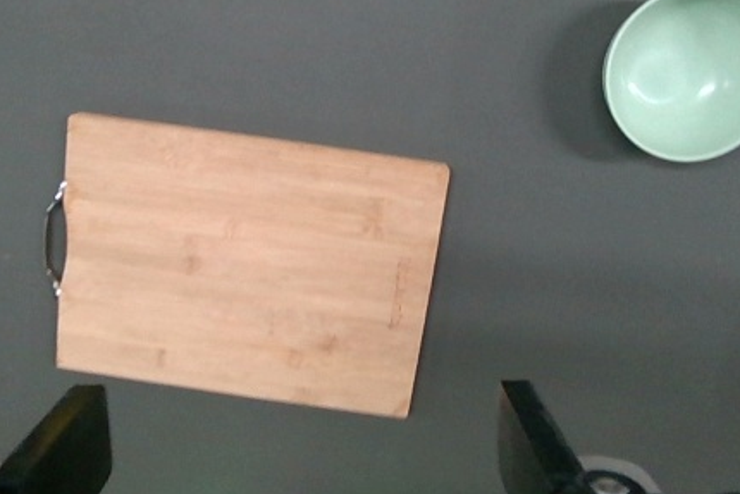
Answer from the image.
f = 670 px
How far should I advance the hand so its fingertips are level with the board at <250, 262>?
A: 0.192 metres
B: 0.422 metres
B
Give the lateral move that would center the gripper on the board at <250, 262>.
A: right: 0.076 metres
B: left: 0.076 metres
B
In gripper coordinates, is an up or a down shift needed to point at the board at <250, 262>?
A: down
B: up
A
